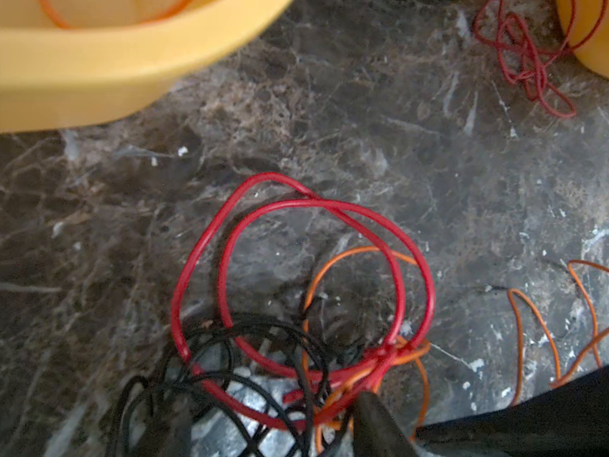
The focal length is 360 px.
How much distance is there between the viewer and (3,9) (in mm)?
81

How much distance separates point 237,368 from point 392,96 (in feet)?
0.387

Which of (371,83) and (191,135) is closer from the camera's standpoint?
(191,135)

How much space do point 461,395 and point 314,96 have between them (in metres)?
0.139

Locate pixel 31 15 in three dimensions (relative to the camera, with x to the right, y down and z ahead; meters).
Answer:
(-0.071, -0.052, 0.084)

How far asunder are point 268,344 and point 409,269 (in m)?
0.069

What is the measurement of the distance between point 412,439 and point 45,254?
0.149 m

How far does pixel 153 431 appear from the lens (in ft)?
0.255

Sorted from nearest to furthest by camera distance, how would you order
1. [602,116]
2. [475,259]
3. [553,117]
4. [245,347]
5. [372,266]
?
[245,347], [372,266], [475,259], [553,117], [602,116]

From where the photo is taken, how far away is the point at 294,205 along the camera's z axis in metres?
0.126

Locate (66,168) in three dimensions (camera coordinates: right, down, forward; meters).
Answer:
(-0.065, -0.015, 0.091)

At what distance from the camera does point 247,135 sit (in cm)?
12.0

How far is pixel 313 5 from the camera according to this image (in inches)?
5.31

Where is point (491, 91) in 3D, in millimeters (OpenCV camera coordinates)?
(95, -67, 191)

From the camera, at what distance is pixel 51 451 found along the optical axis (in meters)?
0.090

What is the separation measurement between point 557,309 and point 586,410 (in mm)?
118

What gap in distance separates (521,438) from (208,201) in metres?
0.118

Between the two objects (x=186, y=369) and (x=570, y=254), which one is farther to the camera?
(x=570, y=254)

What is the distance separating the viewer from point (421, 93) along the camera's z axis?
0.540 ft

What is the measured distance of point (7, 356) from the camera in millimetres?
85

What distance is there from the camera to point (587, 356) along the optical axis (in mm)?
230

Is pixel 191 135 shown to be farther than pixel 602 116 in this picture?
No

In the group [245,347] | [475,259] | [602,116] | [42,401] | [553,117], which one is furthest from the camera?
[602,116]
